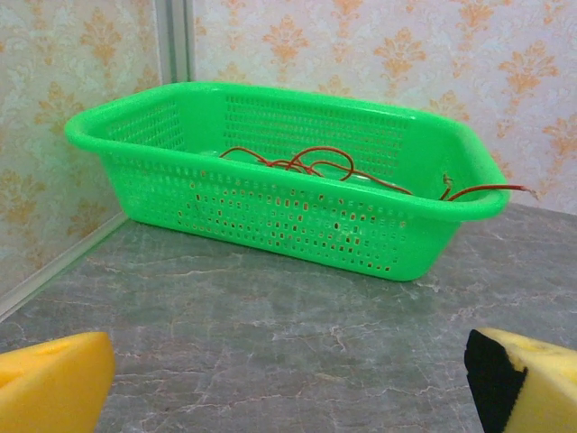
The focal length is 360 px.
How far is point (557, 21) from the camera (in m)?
0.369
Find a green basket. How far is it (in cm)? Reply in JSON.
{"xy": [159, 139], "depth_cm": 42.6}
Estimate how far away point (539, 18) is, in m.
0.372
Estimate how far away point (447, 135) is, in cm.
40.5
